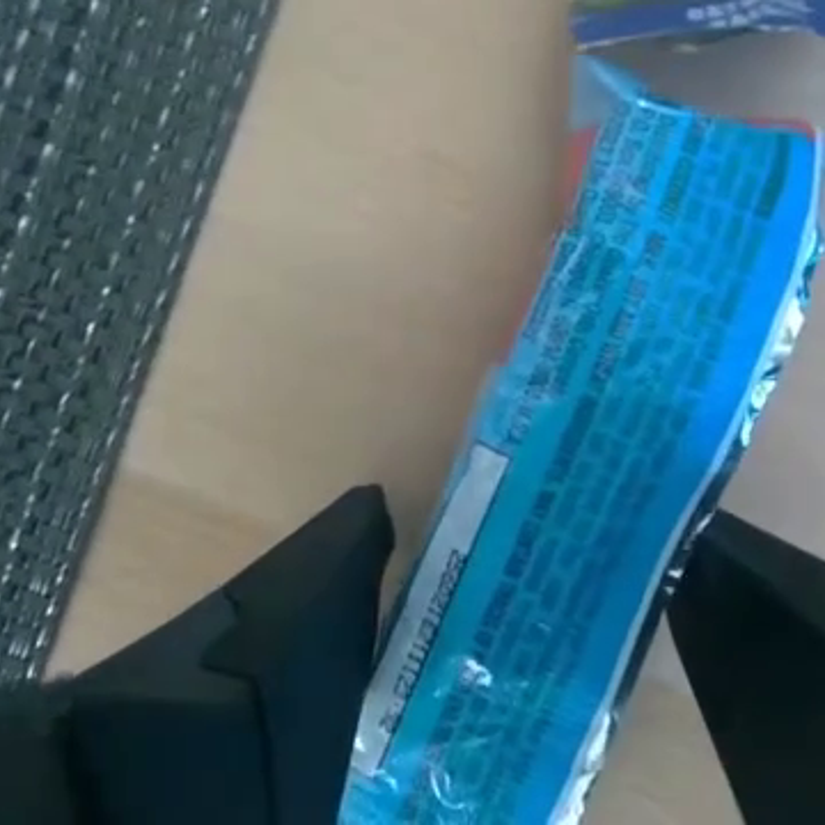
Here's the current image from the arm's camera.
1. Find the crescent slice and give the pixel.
I don't see the crescent slice anywhere in the frame.
2. How far must I translate sideways so my jaws align with the bright blue granola bar located at (647, 436) (millimetres)?
12 mm right.
